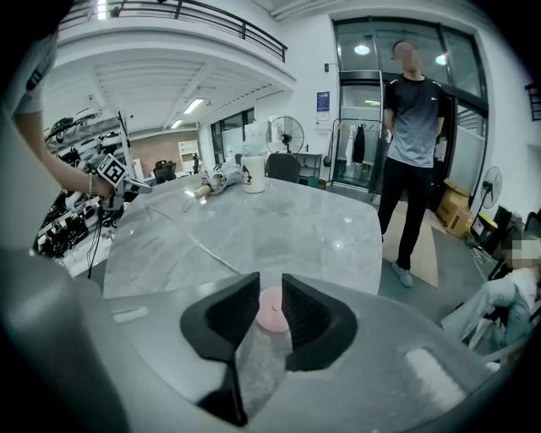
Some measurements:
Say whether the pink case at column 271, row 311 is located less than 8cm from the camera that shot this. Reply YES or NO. NO
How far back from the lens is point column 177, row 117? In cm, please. 347cm
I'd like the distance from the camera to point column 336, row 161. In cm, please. 277cm
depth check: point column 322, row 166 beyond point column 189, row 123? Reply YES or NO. NO
